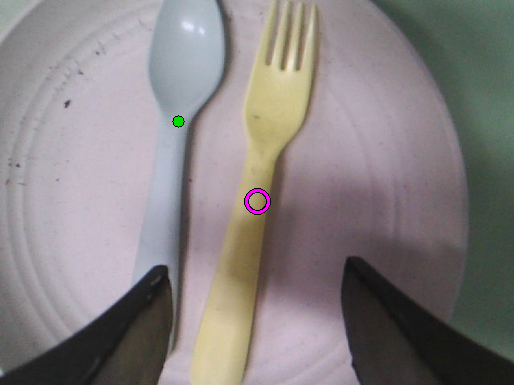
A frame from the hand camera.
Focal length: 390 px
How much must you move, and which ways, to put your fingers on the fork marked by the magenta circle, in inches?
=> 0.1 in left, 0.4 in up, 1.7 in forward
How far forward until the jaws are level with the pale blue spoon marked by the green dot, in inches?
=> 2.2 in
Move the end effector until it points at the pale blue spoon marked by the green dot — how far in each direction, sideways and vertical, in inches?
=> 1.3 in left, 1.5 in up
